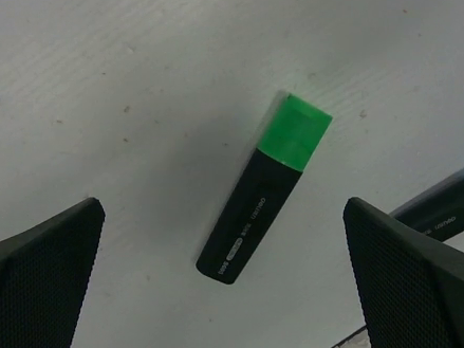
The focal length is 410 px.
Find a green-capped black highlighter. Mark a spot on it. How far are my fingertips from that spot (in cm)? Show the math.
Where the fingertips would meet: pixel (218, 224), depth ≈ 14.8 cm
Green-capped black highlighter: pixel (294, 132), depth ≈ 20.1 cm
Ahead = object depth − fingertip depth = 20.1 − 14.8 = 5.3 cm
Right of the fingertips ≈ 3.4 cm
Down from the fingertips ≈ -3.6 cm
Distance = √(ahead² + right² + down²) = √(5.3² + 3.4² + (-3.6)²) = 7.3 cm
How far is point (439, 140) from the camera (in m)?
0.23
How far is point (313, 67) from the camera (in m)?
0.21
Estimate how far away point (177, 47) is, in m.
0.20
